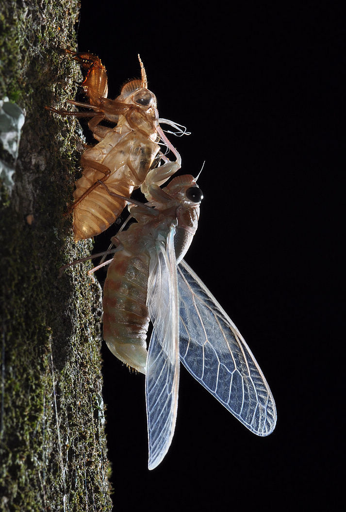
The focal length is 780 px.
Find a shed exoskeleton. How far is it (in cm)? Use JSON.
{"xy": [116, 148], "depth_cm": 13.3}
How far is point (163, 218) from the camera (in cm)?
13.8
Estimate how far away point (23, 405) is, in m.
0.107
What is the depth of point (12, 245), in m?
0.107
